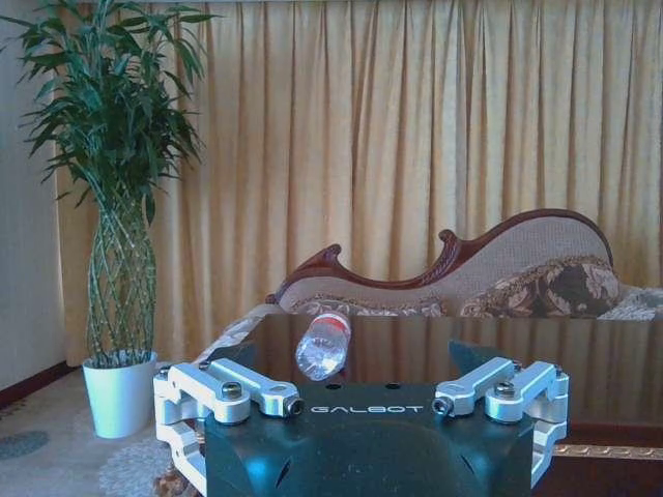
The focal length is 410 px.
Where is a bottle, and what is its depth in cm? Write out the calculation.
Pixel: (322, 346)
Edges: (299, 342), (347, 350)
Span in the image = √((347 - 299)² + (350 - 342)²) = 49 px
True span ≈ 6.3 cm
Distance from the camera = focal length · true span / span in the image = 410 · 6.3 / 49 = 52.7 cm
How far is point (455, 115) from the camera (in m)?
2.46
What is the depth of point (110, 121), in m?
1.76
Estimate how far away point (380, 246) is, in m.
2.56
